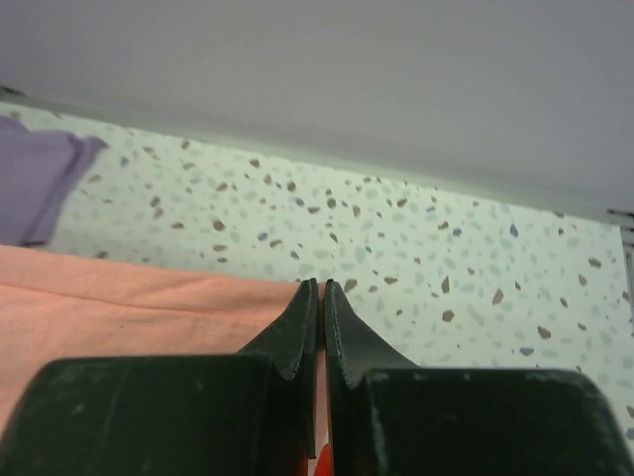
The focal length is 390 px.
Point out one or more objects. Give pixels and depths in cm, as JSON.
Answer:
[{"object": "lavender-purple t-shirt", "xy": [35, 178], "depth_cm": 59.3}]

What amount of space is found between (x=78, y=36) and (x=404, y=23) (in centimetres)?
48.0

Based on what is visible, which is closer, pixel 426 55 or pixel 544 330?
pixel 426 55

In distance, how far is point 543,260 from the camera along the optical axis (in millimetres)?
577

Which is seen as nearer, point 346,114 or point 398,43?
point 398,43

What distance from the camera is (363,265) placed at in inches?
22.35

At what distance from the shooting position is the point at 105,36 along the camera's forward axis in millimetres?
562

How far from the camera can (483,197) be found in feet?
2.05

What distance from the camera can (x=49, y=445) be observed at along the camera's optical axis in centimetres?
3.0

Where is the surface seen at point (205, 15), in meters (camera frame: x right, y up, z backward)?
(-0.154, 0.294, -0.496)

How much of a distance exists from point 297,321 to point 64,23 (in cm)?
68.1

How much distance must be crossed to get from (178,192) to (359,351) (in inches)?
23.45

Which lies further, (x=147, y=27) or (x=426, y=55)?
(x=147, y=27)

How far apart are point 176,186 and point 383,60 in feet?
1.20

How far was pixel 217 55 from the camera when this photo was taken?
21.50 inches

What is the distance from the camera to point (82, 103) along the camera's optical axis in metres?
0.70

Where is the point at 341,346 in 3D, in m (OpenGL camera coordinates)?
(0.004, -0.022, -0.084)

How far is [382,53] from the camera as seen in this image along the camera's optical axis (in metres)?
0.48
